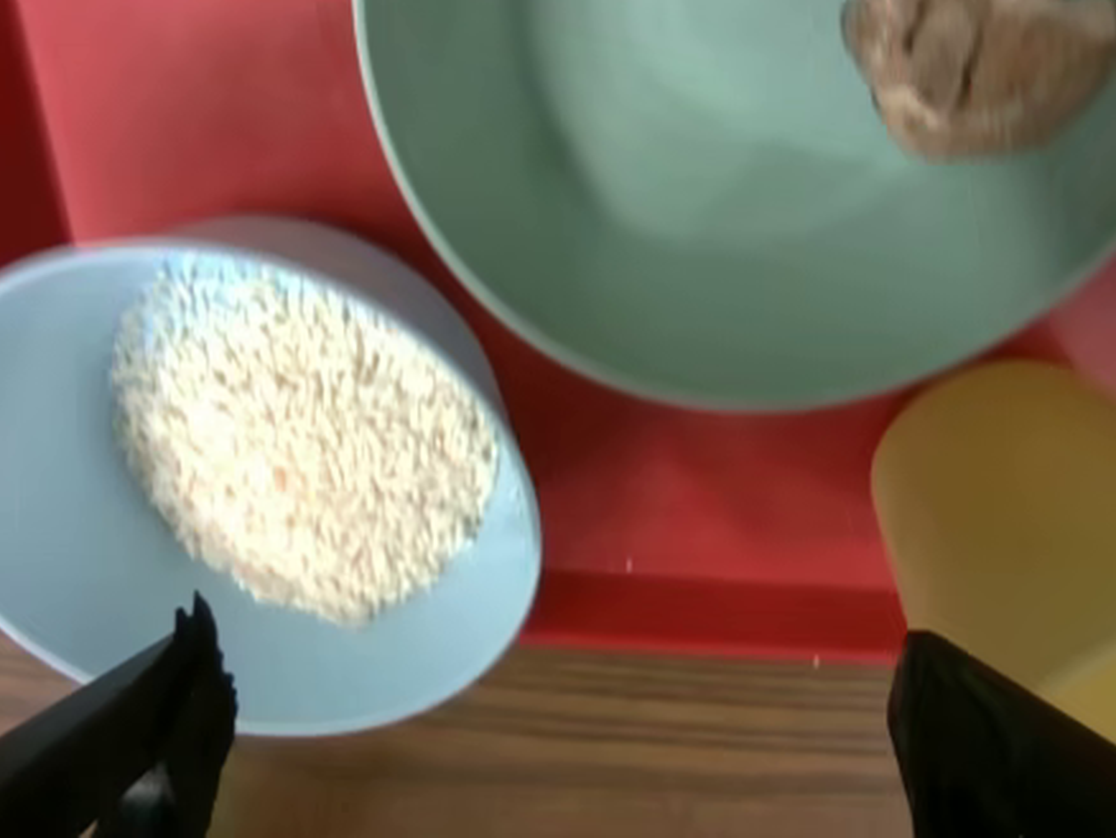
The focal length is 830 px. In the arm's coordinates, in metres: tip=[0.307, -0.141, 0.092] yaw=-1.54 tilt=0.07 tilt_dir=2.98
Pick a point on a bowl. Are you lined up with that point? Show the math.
Bowl: at (676, 205)
Going straight down, the gripper lands at: (565, 309)
Offset right in the picture ≈ 0.022 m
Offset up in the picture ≈ 0.025 m
Picture right, in the arm's axes = (cos(yaw), sin(yaw)) = (cos(-1.54), sin(-1.54)) = (0.031, -1.000)
Picture up, in the arm's axes = (-sin(yaw), cos(yaw)) = (1.000, 0.031)
Move = offset right × picture right + offset up × picture up = 0.022 × (0.031, -1.000) + 0.025 × (1.000, 0.031) = (0.026, -0.021) m
New position = tip + move = (0.307, -0.141) + (0.026, -0.021) = (0.333, -0.162) m
Length of the move = √(0.026² + (-0.021)²) = 0.033 m
Lined up (within 0.02 m)? 0.033 ≥ 0.02, so no
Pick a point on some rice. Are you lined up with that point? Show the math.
Rice: at (309, 441)
Going straight down, the gripper lands at: (565, 309)
Offset right in the picture ≈ -0.056 m
Offset up in the picture ≈ -0.026 m
Picture right, in the arm's axes = (cos(yaw), sin(yaw)) = (cos(-1.54), sin(-1.54)) = (0.031, -1.000)
Picture up, in the arm's axes = (-sin(yaw), cos(yaw)) = (1.000, 0.031)
Move = offset right × picture right + offset up × picture up = -0.056 × (0.031, -1.000) + (-0.026) × (1.000, 0.031) = (-0.028, 0.055) m
New position = tip + move = (0.307, -0.141) + (-0.028, 0.055) = (0.279, -0.086) m
Length of the move = √((-0.028)² + 0.055²) = 0.062 m
Lined up (within 0.02 m)? 0.062 ≥ 0.02, so no
